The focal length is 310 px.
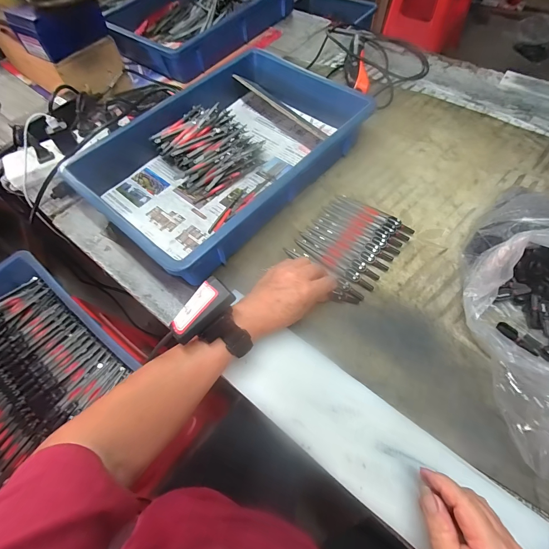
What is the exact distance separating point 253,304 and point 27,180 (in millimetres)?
472

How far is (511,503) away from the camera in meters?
0.294

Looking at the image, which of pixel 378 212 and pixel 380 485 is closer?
pixel 380 485

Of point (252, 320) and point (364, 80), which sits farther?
point (364, 80)

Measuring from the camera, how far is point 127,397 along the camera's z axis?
0.273 metres

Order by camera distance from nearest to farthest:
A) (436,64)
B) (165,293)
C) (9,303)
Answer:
(165,293)
(9,303)
(436,64)

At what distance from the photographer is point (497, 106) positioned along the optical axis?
602 millimetres

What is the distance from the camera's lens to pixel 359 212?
1.588 feet

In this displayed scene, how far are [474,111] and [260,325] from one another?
59.6 cm

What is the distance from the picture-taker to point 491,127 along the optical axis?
0.571m

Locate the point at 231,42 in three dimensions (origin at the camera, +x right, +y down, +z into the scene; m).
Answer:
(-0.100, -0.539, 0.728)

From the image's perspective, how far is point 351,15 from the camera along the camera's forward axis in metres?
1.122

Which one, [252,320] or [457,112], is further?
[457,112]

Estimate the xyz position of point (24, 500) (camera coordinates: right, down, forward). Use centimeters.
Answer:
(-15.6, 14.1, 19.6)

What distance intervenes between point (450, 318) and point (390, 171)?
26.9cm

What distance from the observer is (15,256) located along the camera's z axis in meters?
0.591

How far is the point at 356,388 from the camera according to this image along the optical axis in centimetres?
35.8

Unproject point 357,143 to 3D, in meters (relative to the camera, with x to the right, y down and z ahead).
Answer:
(0.152, -0.240, 0.576)

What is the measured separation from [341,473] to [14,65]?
1078 mm

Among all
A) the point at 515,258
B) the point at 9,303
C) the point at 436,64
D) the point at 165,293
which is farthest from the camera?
the point at 436,64

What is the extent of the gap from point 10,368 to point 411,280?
0.658m

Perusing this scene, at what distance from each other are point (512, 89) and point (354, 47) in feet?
1.074

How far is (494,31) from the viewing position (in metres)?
1.984
